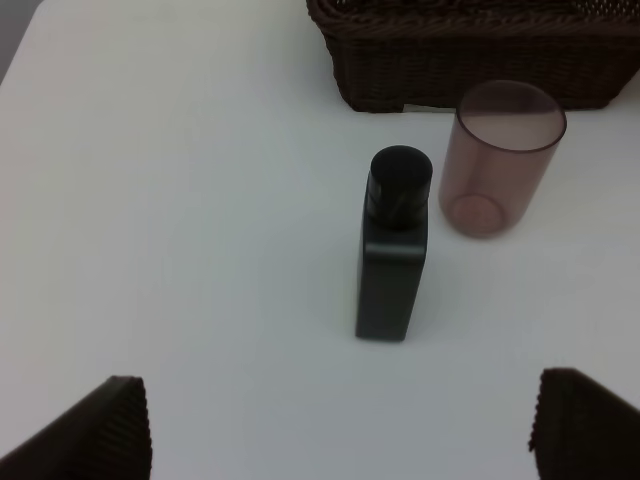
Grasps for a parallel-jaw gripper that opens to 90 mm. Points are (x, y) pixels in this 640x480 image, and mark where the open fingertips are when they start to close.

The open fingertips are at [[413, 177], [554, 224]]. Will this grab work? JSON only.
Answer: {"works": false, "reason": "misses"}

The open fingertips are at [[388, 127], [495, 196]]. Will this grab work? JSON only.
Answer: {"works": false, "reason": "slips"}

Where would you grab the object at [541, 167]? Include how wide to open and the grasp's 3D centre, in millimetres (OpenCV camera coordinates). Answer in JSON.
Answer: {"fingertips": [[434, 130], [568, 168]], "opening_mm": 87, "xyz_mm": [114, -61, 396]}

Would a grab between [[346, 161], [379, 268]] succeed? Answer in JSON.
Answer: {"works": true}

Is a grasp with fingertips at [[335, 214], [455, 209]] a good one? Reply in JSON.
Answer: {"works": true}

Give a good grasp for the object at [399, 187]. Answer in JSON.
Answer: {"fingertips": [[343, 216], [448, 220]]}

